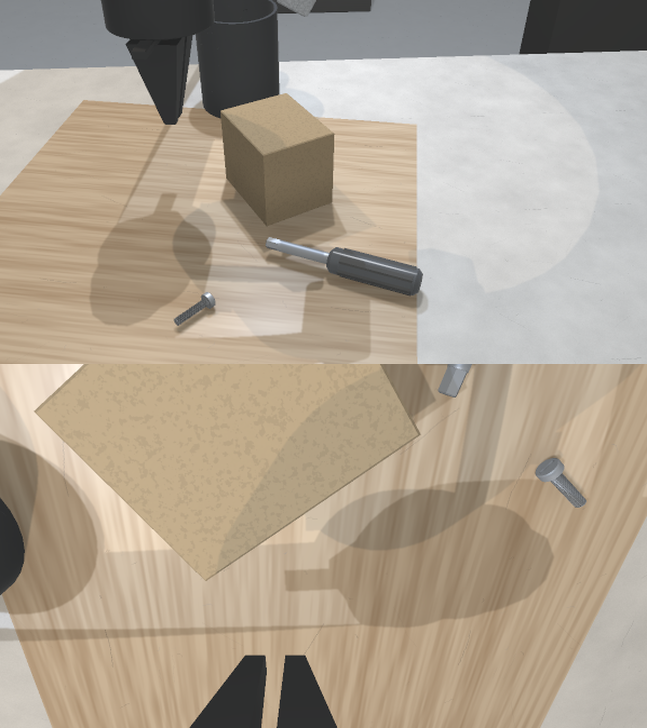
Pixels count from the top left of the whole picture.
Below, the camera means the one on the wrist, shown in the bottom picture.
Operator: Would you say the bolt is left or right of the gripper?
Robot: That's right.
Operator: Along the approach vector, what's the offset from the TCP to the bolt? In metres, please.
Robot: Approximately 0.075m.
